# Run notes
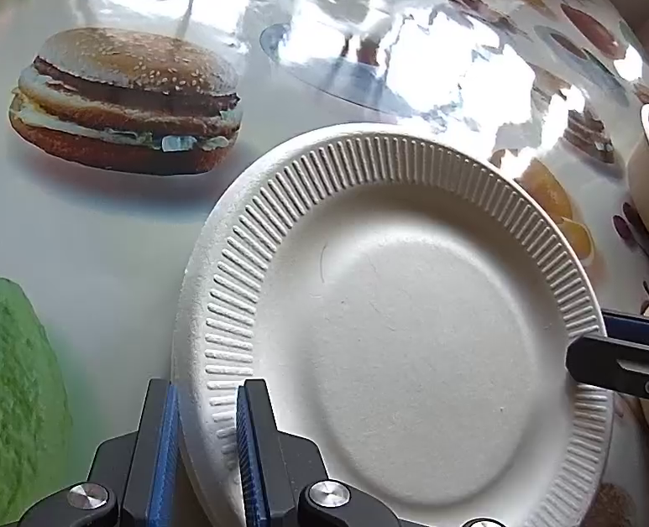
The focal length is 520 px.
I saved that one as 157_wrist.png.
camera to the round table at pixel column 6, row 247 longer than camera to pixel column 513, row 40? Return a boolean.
false

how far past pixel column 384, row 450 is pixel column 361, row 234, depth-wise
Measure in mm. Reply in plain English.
29 mm, approximately.

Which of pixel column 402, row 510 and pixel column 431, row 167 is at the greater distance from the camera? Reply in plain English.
Pixel column 431, row 167 sits farther back.

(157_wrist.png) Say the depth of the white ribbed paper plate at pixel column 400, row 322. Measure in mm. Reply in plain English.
About 170 mm from the camera.

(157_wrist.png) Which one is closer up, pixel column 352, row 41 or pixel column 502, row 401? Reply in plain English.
Should be pixel column 502, row 401.

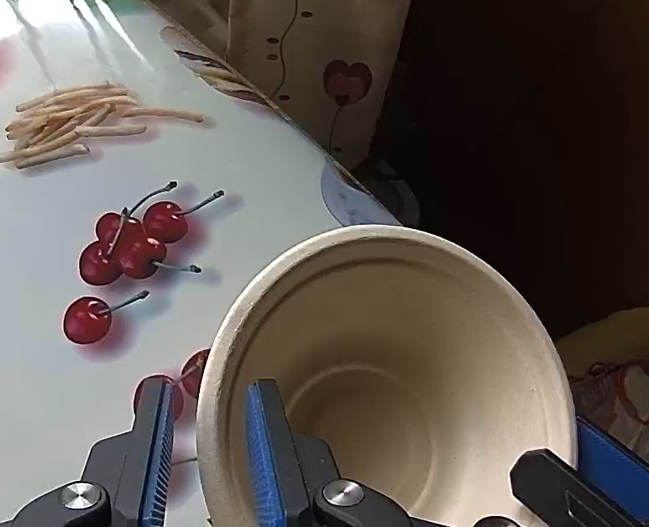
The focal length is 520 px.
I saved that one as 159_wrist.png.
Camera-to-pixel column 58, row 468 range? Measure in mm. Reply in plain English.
About 140 mm from the camera.

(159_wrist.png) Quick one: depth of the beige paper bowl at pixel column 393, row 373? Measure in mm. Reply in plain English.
The beige paper bowl at pixel column 393, row 373 sits about 196 mm away.

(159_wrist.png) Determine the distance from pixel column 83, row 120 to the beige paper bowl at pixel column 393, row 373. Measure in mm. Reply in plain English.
Somewhere around 173 mm.

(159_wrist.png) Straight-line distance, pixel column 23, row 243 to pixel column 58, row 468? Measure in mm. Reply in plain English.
Approximately 87 mm.

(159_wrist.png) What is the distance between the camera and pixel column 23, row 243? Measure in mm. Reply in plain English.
I'd say 172 mm.

